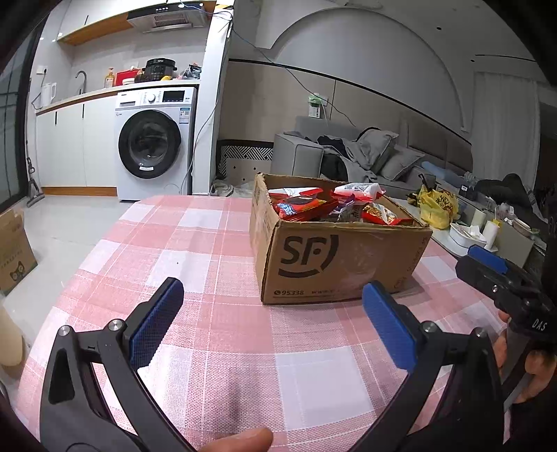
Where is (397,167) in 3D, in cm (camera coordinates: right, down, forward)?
(140.3, -55.6, 208.5)

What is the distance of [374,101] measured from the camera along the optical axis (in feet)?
7.765

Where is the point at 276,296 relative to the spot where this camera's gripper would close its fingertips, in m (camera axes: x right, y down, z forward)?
(0.005, 0.059, 0.114)

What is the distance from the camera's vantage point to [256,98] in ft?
7.128

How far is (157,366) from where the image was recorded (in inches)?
5.80

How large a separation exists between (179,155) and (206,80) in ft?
2.071

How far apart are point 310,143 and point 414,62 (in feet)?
9.139

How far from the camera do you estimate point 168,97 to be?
4.364 ft

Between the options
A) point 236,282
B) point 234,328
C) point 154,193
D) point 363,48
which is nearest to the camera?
point 234,328

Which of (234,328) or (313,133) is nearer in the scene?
(234,328)

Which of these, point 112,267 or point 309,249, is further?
point 112,267

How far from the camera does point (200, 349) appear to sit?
0.181m

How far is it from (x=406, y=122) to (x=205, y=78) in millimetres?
2805

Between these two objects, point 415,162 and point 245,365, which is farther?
point 415,162

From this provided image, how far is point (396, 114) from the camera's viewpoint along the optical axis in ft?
8.097

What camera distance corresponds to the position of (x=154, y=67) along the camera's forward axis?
4.738 feet

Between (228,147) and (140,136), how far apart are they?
106.9cm

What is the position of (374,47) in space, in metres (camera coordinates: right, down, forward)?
(1.413, -2.356, 2.026)

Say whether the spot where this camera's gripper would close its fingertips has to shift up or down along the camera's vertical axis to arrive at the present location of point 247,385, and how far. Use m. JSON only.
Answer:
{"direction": "down", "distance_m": 0.121}

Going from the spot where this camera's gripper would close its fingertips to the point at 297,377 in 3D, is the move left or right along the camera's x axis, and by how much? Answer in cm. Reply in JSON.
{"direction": "right", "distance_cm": 2.4}

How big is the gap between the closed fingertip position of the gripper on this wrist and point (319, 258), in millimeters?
102

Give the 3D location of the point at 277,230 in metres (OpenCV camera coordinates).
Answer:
(0.005, 0.012, 0.203)

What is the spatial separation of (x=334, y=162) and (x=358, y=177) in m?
0.236

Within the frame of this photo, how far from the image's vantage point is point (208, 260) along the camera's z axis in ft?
1.055

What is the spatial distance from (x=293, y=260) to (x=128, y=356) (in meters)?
0.183

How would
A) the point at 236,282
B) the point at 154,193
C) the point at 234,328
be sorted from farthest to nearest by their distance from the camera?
1. the point at 154,193
2. the point at 236,282
3. the point at 234,328

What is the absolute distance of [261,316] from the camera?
0.777 feet
